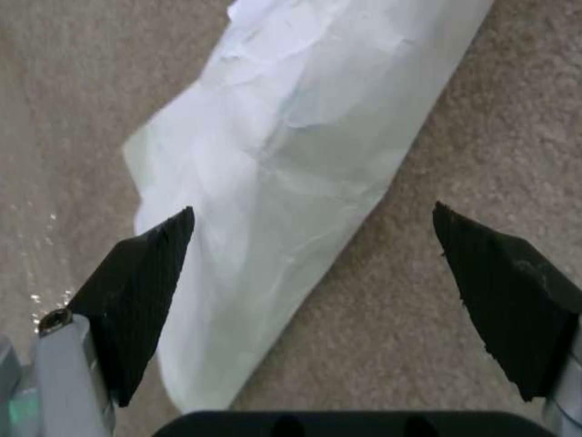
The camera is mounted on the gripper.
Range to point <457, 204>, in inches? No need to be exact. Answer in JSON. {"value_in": 6}
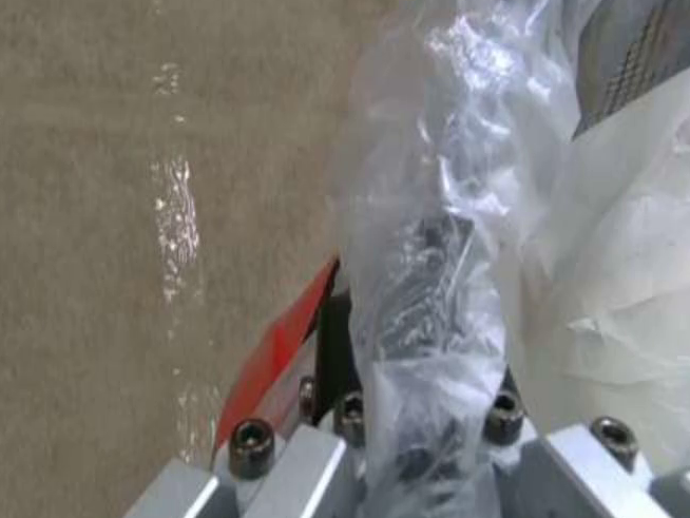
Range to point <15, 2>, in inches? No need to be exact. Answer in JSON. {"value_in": 21}
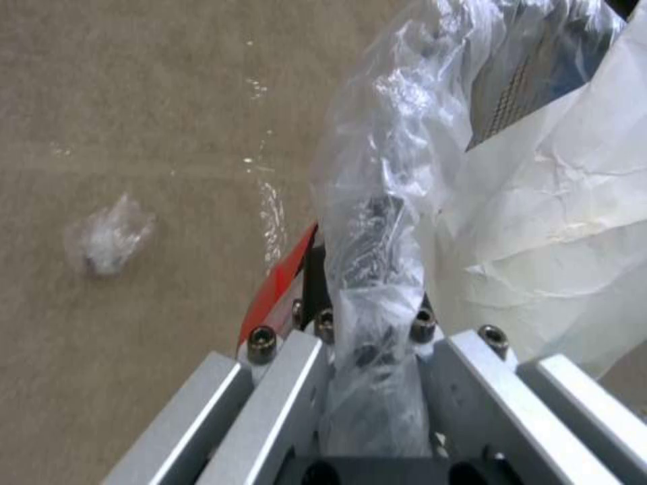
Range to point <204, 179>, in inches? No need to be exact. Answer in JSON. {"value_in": 21}
